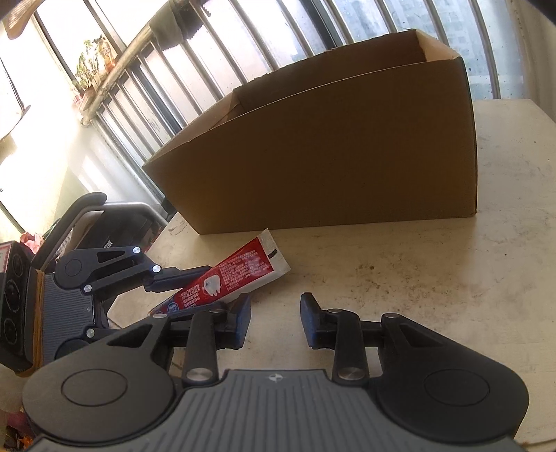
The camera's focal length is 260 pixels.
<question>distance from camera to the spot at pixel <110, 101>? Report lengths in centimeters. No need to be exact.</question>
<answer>roughly 94 cm</answer>
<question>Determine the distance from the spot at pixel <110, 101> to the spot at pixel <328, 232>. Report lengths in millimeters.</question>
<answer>roughly 1315 mm</answer>
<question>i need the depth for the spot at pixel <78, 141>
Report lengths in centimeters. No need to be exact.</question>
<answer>roughly 107 cm</answer>
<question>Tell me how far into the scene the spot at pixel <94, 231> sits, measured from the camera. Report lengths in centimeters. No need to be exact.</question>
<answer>roughly 43 cm</answer>
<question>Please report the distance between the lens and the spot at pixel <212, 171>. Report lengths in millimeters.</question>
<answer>roughly 198 mm</answer>
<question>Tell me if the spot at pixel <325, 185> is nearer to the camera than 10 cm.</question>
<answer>nope</answer>
